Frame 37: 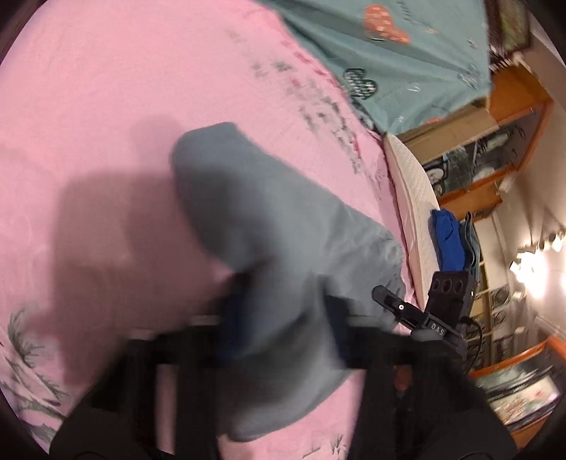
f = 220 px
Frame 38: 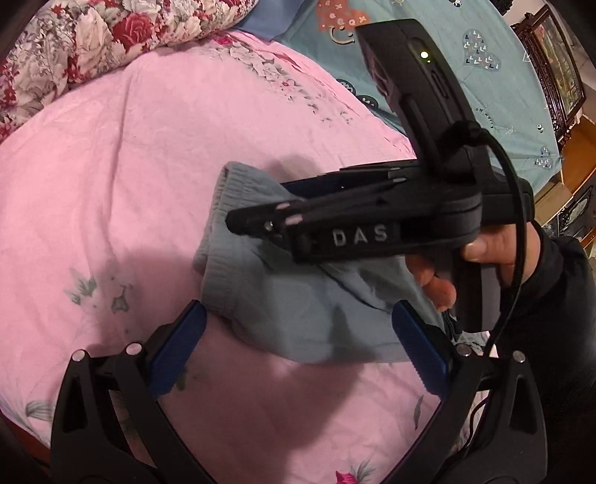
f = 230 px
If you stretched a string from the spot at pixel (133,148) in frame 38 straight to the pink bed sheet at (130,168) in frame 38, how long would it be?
2.4 centimetres
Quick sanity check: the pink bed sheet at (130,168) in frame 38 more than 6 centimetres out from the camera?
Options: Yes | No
Yes
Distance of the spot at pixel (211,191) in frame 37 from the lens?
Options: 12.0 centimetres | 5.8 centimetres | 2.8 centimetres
12.0 centimetres
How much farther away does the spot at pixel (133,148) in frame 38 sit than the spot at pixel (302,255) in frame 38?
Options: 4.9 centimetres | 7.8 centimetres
4.9 centimetres
